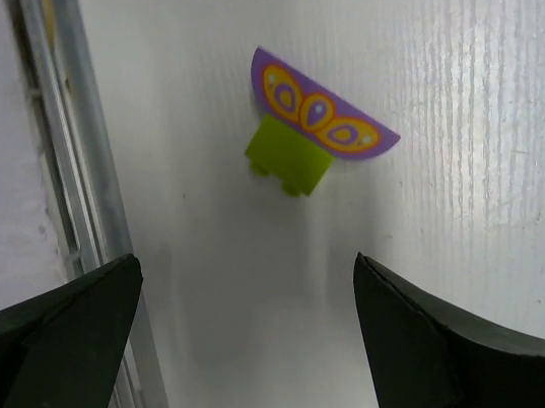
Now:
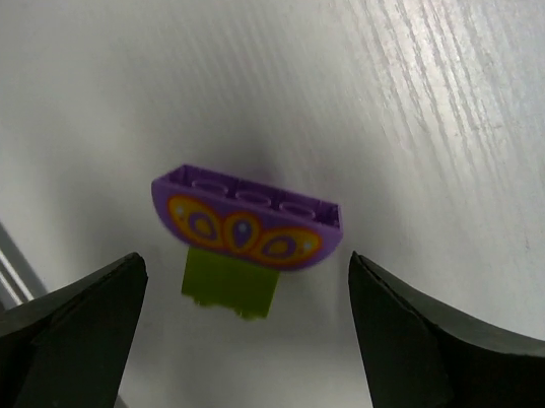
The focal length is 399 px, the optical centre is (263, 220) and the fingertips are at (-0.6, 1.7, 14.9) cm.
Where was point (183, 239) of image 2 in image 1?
[265, 104]
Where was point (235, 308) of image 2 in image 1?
[285, 181]
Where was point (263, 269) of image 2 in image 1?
[322, 151]
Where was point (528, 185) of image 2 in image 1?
out of view
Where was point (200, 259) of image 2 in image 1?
[271, 128]
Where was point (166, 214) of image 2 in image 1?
[259, 78]
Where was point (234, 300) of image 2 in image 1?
[286, 174]
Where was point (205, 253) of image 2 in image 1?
[278, 123]
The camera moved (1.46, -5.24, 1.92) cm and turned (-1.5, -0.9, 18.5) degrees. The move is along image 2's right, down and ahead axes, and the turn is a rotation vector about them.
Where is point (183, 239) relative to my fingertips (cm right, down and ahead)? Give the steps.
Match in image 1: (265, 104)
Lens distortion: small
Corrected for the turn = (265, 104) rotated by (1.5, 0.9, -18.5) degrees = (232, 97)
Shift in y = 97 - 239 = -142 px
Pixels from centre = 97 - 220 = -123 px
Depth = (focal length · move down - pixels from centre · move ahead) / shift = (399 · (-5.24) - (-123) · 1.92) / (-142) = (-2090.76 - (-236.16)) / (-142) = -1854.6 / (-142) = 13.1 cm
Right of the camera = (x - centre x) · depth / focal length = (183 - 263) · 13.1 / 399 = -2.6 cm
Down from the camera = (y - centre y) · depth / focal length = (239 - 220) · 13.1 / 399 = 0.6 cm
From the fingertips = (right, down, depth) - fingertips = (-2.6, 0.6, 13.1) - (-0.6, 1.7, 14.9) = (-2.0, -1.1, -1.8) cm
Between the fingers? no
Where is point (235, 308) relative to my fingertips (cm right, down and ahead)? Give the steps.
Match in image 1: (285, 181)
Lens distortion: small
Corrected for the turn = (285, 181) rotated by (1.5, 0.9, -18.5) degrees = (276, 165)
Shift in y = 165 - 308 = -143 px
Pixels from centre = 165 - 220 = -55 px
Depth = (focal length · move down - pixels from centre · move ahead) / shift = (399 · (-5.24) - (-55) · 1.92) / (-143) = (-2090.76 - (-105.6)) / (-143) = -1985.16 / (-143) = 13.9 cm
Right of the camera = (x - centre x) · depth / focal length = (235 - 263) · 13.9 / 399 = -1.0 cm
Down from the camera = (y - centre y) · depth / focal length = (308 - 220) · 13.9 / 399 = 3.1 cm
From the fingertips = (right, down, depth) - fingertips = (-1.0, 3.1, 13.9) - (-0.6, 1.7, 14.9) = (-0.4, 1.4, -1.0) cm
Between the fingers? yes
